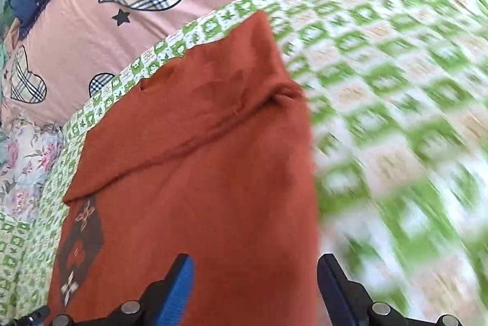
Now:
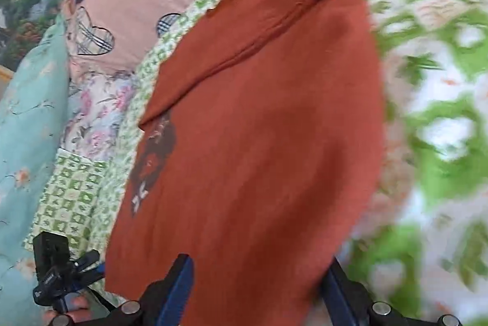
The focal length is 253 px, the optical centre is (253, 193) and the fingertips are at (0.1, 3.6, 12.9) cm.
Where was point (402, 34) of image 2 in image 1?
[346, 191]
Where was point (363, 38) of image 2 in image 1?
[303, 186]
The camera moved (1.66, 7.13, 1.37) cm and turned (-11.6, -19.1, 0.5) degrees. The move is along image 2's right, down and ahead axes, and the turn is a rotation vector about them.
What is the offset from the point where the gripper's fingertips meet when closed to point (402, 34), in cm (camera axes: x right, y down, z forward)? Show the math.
Match in image 1: (346, 191)
Lens distortion: too large to triangulate
Estimated depth ≈ 11.8 cm
Right of the camera ≈ 9.6 cm
Down from the camera ≈ -10.2 cm
From the fingertips = (right, down, depth) − fingertips = (9.6, -10.2, 11.8) − (0.1, 3.6, 12.9) = (9.5, -13.8, -1.1) cm
Between the fingers? no
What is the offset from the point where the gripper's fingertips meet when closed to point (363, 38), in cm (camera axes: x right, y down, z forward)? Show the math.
Match in image 1: (303, 186)
Lens distortion: too large to triangulate
Estimated depth ≈ 13.5 cm
Right of the camera ≈ 7.4 cm
Down from the camera ≈ -10.4 cm
From the fingertips = (right, down, depth) − fingertips = (7.4, -10.4, 13.5) − (0.1, 3.6, 12.9) = (7.3, -14.0, 0.6) cm
Between the fingers? no
